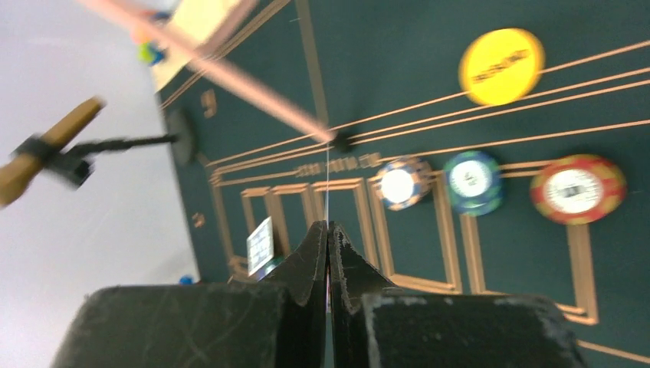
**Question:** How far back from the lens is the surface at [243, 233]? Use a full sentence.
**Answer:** The range from the camera to the surface at [243, 233] is 565 mm.

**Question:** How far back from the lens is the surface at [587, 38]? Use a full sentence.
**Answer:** The range from the camera to the surface at [587, 38] is 184 mm.

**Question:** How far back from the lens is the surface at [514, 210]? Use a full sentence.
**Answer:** The range from the camera to the surface at [514, 210] is 231 mm.

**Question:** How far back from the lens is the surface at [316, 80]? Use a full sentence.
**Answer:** The range from the camera to the surface at [316, 80] is 354 mm.

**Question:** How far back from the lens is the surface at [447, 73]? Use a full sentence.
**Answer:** The range from the camera to the surface at [447, 73] is 248 mm.

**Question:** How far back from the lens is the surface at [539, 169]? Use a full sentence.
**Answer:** The range from the camera to the surface at [539, 169] is 215 mm.

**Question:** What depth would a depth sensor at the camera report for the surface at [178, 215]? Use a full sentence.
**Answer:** From the viewpoint of this photo, the surface at [178, 215] is 830 mm away.

